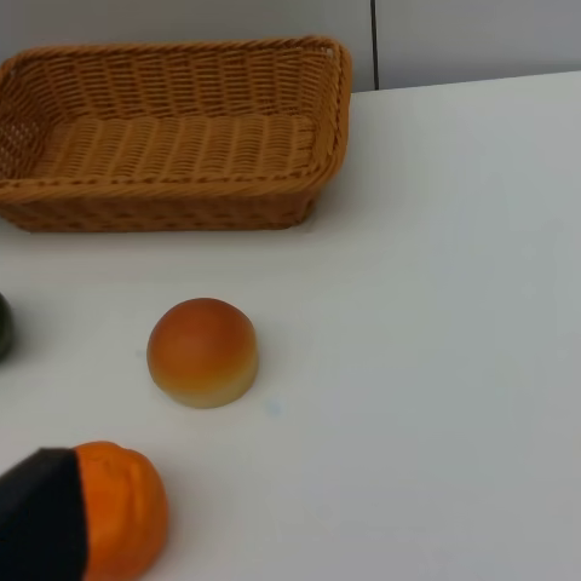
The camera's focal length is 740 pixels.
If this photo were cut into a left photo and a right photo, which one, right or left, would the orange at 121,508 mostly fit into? left
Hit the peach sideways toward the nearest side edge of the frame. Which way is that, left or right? left
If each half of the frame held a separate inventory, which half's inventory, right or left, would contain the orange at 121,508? left
